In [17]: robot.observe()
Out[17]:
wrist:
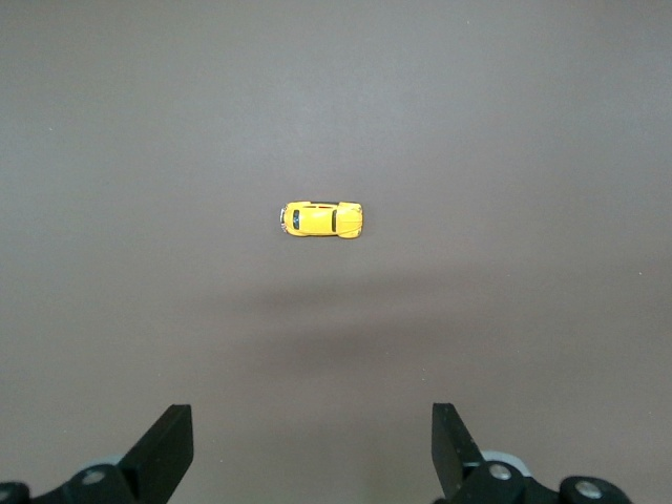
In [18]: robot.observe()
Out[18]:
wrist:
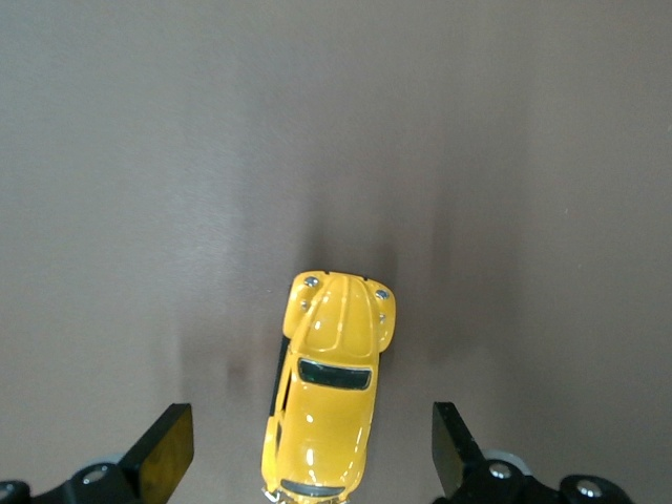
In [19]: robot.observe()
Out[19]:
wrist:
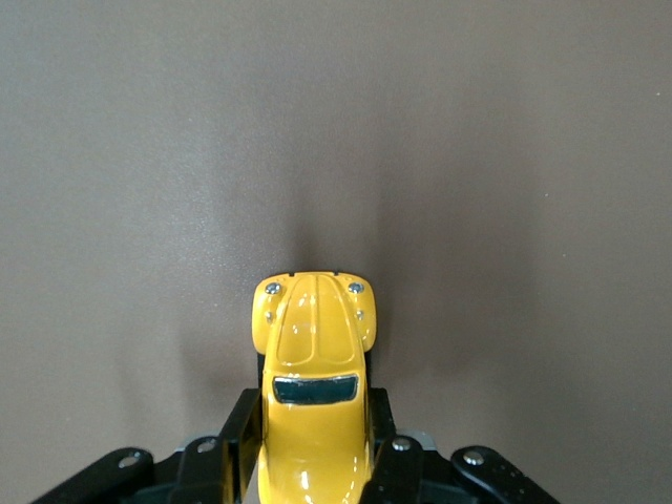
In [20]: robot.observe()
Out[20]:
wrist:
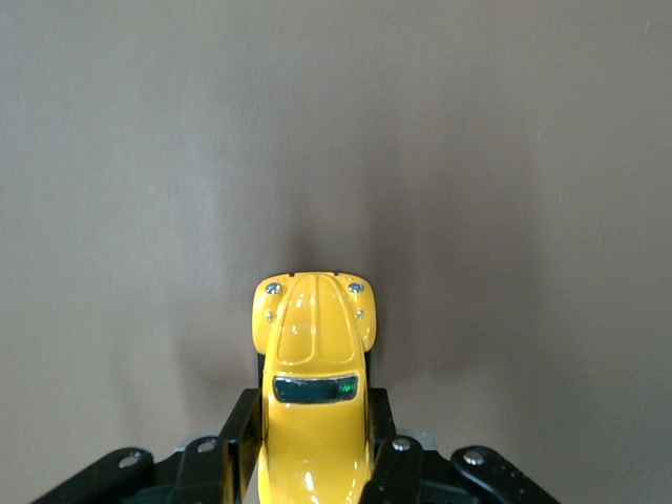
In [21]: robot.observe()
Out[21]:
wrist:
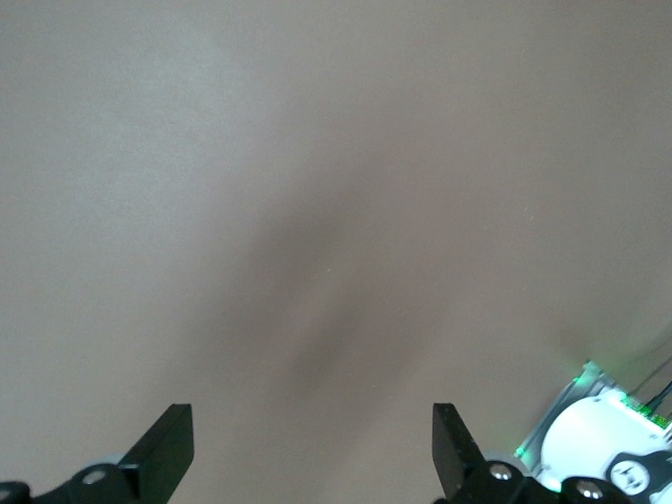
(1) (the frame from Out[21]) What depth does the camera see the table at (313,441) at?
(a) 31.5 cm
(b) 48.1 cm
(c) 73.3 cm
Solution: (b) 48.1 cm
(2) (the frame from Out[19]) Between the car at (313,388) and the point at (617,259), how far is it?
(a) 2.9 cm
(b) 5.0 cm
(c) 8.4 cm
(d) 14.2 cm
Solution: (d) 14.2 cm
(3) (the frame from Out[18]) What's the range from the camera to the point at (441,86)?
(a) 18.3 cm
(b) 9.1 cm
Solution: (a) 18.3 cm
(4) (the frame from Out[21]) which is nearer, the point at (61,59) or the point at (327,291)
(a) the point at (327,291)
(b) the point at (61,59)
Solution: (b) the point at (61,59)
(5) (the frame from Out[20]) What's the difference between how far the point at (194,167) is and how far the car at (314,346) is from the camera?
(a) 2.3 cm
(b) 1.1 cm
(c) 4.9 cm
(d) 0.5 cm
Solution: (a) 2.3 cm
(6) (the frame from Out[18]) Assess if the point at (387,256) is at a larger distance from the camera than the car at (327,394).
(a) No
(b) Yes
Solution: (b) Yes
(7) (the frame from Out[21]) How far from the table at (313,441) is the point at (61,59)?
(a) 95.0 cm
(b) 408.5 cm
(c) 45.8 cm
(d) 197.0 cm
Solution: (c) 45.8 cm
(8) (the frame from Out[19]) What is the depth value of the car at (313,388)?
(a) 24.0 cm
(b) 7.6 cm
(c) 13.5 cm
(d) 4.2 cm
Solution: (c) 13.5 cm
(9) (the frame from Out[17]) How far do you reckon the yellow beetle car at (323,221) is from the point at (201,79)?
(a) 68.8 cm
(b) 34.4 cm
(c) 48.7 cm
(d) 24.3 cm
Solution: (d) 24.3 cm
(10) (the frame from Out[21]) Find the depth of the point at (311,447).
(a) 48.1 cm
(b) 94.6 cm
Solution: (a) 48.1 cm
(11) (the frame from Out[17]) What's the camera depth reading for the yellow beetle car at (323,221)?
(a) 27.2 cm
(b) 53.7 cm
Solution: (b) 53.7 cm
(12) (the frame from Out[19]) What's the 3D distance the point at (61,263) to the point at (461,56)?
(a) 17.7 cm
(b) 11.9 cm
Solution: (a) 17.7 cm
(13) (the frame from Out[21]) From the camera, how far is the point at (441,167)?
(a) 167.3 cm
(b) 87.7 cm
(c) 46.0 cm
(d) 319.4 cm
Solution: (c) 46.0 cm
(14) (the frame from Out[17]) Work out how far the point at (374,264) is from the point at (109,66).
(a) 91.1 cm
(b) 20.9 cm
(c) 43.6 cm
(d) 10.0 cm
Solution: (c) 43.6 cm
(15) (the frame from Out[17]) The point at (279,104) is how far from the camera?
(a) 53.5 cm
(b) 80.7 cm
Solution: (a) 53.5 cm
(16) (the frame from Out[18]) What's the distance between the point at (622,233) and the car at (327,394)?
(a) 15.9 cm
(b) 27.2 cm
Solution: (a) 15.9 cm
